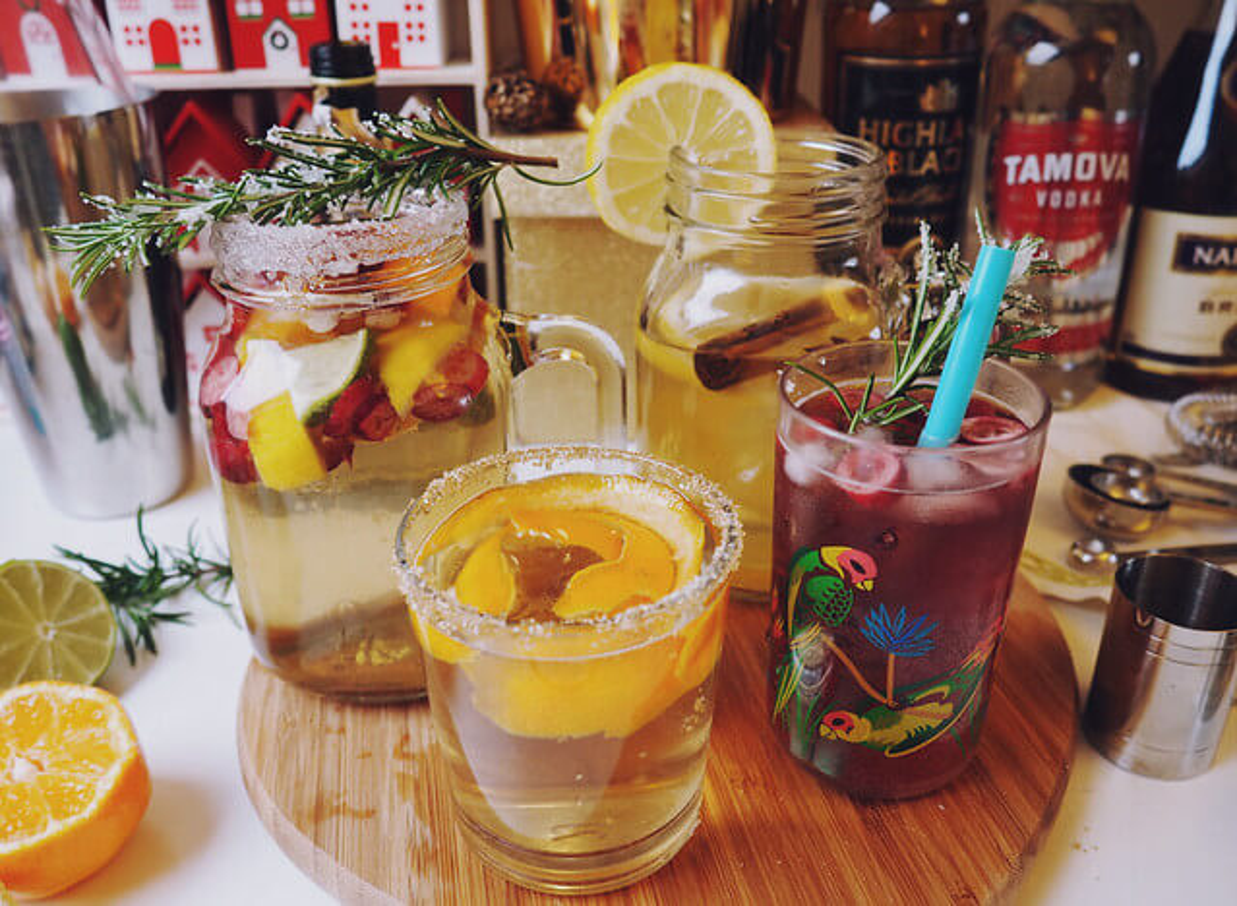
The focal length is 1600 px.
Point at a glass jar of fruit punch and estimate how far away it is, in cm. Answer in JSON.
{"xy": [355, 421], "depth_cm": 41.6}
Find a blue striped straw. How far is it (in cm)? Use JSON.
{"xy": [968, 347], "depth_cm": 37.9}
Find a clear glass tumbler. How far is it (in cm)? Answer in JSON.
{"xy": [572, 684], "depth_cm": 37.1}
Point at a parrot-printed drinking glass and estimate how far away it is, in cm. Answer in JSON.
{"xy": [893, 572], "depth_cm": 39.6}
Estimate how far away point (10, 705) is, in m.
0.43
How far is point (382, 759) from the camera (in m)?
0.45
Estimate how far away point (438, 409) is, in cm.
42.7
